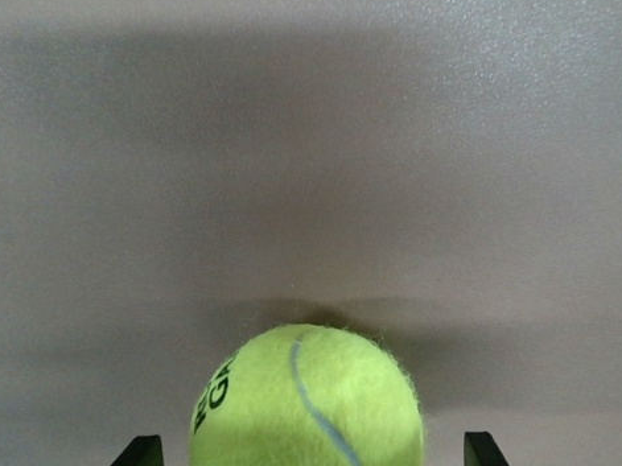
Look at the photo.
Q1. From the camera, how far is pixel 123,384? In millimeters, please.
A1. 180

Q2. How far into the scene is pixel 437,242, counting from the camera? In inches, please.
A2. 6.1

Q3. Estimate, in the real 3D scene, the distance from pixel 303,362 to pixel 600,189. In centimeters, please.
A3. 10.0

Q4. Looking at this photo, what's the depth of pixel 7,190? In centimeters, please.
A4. 16.2

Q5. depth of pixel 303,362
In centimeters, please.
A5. 13.2

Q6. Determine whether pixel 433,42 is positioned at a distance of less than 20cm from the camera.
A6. yes

